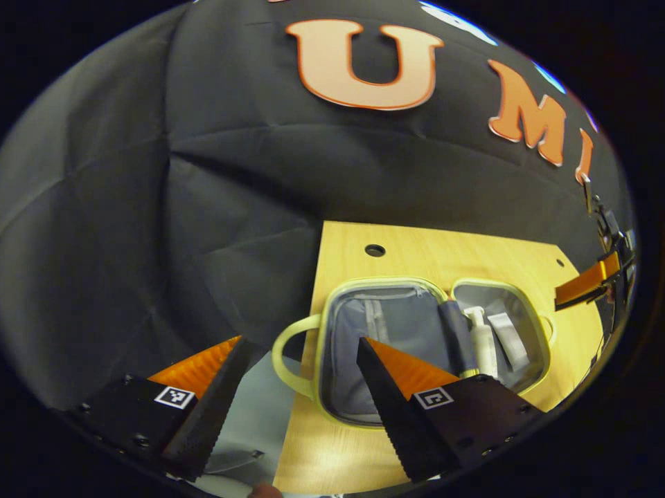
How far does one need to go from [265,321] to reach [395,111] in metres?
0.91

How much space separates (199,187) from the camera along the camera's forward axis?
501 millimetres

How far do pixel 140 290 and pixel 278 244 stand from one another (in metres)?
0.46

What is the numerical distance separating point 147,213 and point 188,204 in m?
0.13

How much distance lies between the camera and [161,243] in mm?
449

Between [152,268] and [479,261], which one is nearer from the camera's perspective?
[152,268]

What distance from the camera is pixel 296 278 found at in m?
0.79

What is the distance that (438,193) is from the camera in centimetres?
57.9

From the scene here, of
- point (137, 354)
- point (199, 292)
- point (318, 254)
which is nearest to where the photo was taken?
point (137, 354)

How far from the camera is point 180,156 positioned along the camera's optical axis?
0.43 m

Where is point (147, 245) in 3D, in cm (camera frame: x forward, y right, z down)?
(40.1, -44.7, -1.3)

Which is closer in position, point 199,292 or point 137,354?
point 137,354

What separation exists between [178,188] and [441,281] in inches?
29.59

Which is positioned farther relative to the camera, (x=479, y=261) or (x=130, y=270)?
(x=479, y=261)

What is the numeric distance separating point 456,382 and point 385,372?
3.9cm

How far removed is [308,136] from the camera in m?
0.47

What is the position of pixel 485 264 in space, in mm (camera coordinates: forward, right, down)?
(593, 502, 53)

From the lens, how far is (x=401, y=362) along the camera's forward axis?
0.346 ft

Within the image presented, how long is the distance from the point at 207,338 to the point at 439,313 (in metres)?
0.75

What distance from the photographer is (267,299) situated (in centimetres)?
77.0

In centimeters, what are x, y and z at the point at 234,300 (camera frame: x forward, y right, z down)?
(70.5, -34.1, 20.8)

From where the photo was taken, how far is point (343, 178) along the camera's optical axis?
0.57 m

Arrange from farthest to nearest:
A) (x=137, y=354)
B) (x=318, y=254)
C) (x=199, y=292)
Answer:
1. (x=318, y=254)
2. (x=199, y=292)
3. (x=137, y=354)
